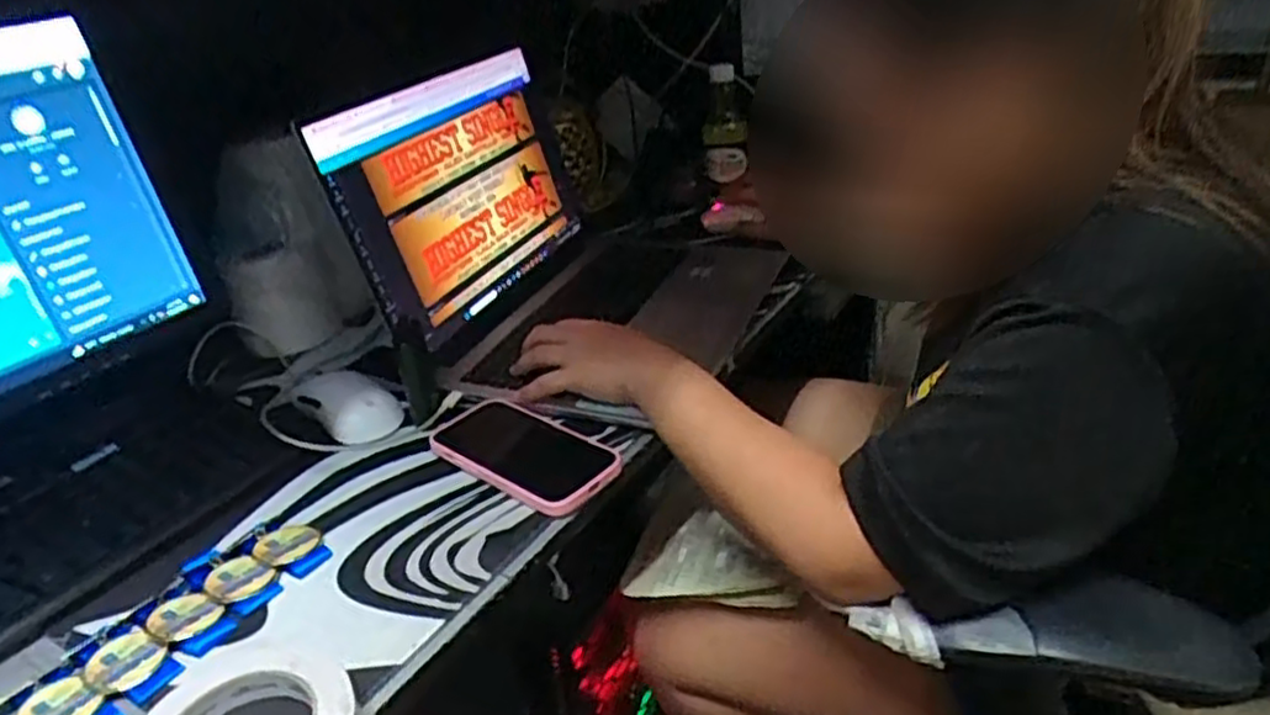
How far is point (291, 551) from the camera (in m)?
0.56
